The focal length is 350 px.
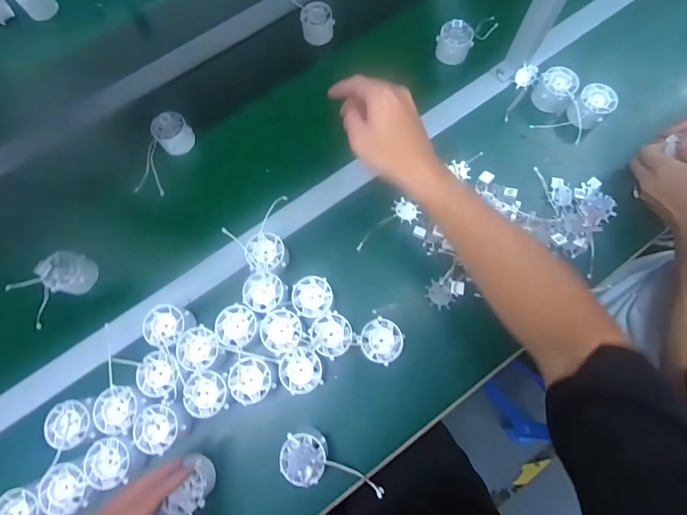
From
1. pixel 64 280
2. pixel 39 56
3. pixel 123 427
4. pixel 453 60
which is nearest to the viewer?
pixel 123 427

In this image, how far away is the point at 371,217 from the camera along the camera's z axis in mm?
477

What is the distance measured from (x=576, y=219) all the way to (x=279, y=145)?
45.9cm

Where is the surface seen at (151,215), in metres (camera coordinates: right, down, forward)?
(-0.308, -0.067, 0.563)

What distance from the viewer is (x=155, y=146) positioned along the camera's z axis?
0.52 m

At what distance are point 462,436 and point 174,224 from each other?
1.04 m

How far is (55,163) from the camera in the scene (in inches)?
25.94

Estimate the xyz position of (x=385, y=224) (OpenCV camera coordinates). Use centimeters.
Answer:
(5.6, -4.5, 47.3)

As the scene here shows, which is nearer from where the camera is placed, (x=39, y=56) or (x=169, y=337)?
(x=169, y=337)

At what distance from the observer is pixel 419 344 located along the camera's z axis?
44.5cm

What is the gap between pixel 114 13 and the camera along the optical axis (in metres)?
0.67

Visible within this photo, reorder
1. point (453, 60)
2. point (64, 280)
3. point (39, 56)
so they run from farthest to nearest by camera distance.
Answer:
point (39, 56) > point (453, 60) > point (64, 280)

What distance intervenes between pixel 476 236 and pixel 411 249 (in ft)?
0.44

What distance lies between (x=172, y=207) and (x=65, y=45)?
0.45m

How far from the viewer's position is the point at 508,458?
1015 mm

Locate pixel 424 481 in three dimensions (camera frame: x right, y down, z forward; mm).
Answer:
(132, 367, 575)

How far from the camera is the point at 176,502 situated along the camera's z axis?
37.3cm

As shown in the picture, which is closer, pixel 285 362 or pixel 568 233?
pixel 285 362

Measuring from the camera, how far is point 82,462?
381 millimetres

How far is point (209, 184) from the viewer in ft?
1.91

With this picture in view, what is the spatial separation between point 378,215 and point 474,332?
194 millimetres

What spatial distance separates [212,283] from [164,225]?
0.588 feet

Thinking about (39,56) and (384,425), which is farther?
(39,56)
